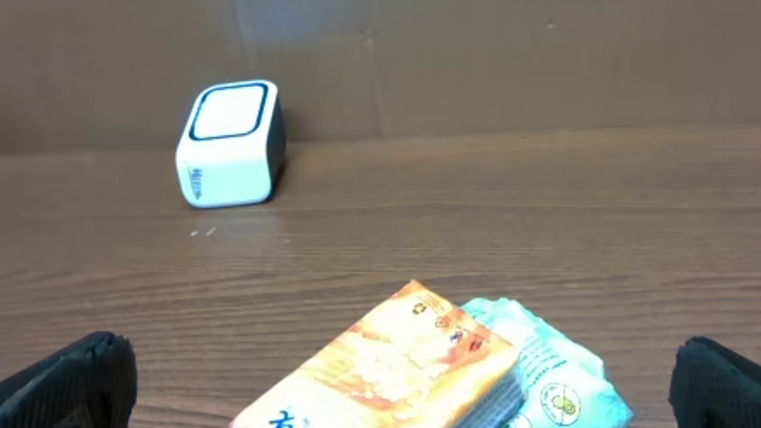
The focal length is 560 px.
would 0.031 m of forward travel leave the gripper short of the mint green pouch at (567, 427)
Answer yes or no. yes
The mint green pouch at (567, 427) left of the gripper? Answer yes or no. no
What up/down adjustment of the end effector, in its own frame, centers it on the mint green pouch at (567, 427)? 0.072 m down
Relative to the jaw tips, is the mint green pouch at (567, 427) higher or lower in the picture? lower
